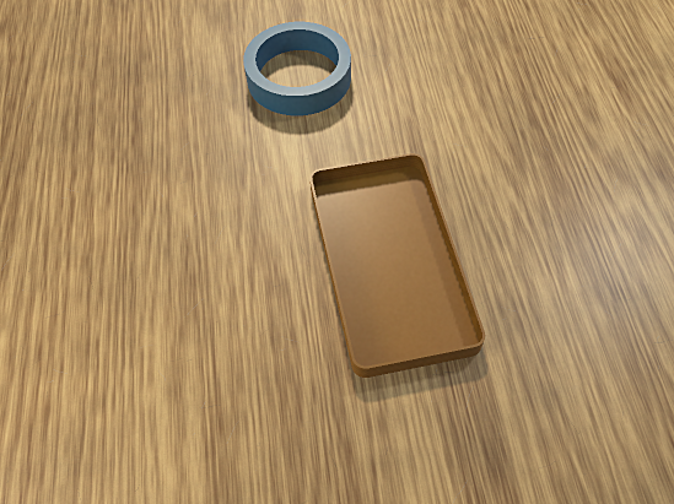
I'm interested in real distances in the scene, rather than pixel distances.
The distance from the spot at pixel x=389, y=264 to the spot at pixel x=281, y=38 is 10.3 inches.
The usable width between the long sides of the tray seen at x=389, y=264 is 3.7 inches.
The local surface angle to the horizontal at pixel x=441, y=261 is 0°.
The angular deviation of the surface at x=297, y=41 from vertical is 0°.
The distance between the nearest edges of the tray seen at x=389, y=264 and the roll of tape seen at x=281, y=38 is 3.1 inches.
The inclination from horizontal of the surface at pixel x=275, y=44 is 90°.
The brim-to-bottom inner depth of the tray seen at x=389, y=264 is 0.6 inches.
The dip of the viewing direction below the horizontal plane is 57°.
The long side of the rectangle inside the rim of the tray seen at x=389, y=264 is 7.1 inches.
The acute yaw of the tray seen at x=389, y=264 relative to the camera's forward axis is 9°.
